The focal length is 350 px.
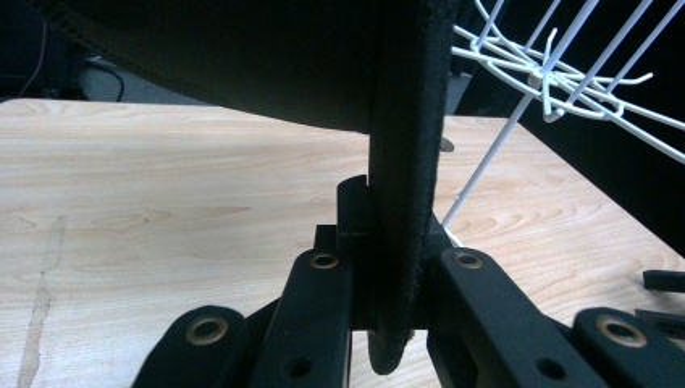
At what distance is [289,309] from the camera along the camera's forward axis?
6.1 cm

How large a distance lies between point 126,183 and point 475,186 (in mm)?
416

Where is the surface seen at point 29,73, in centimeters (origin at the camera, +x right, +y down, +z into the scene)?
(-101.4, -39.1, 112.9)

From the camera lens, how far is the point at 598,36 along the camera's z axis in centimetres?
97.9

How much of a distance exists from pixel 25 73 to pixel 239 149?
3.933 feet

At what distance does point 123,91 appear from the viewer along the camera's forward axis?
1.428 m

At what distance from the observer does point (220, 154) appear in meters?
0.396

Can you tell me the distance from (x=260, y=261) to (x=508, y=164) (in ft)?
1.410

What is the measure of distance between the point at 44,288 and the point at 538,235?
19.40 inches

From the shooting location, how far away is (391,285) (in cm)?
7.4

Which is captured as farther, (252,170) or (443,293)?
(252,170)

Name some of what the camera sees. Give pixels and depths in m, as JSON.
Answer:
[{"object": "black brim", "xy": [399, 201], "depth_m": 0.063}]

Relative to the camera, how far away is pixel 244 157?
40.2cm

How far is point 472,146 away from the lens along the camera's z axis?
1.875 feet

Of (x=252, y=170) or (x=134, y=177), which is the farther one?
(x=252, y=170)

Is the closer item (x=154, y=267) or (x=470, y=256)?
(x=470, y=256)

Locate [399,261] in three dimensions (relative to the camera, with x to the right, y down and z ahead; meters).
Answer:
(0.011, 0.013, 0.068)

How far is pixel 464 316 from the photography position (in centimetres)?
6.3
